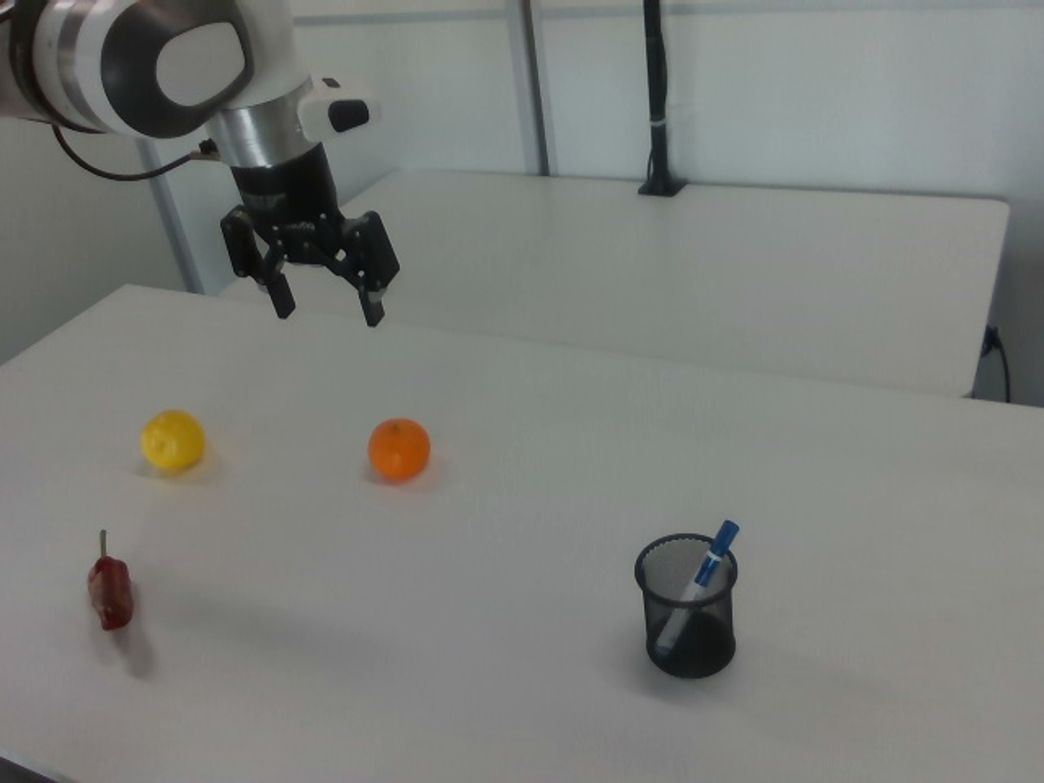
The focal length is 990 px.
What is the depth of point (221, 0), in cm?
66.2
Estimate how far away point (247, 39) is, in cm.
69.0
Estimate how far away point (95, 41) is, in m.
0.619
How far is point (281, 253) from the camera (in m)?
0.834
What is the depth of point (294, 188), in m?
0.774
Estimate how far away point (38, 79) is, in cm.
65.7
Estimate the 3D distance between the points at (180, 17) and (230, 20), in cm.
3.7
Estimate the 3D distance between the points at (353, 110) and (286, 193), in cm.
8.3
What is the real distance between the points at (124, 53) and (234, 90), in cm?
8.3
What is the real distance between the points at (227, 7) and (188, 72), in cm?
5.8
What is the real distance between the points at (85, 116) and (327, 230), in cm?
20.7
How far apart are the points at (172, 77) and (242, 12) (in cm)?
8.2
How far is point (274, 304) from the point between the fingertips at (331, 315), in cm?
5.2
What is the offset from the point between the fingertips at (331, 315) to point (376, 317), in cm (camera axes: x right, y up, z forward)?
4.4, -0.4, -2.8
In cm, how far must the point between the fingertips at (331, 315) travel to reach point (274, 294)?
5.3
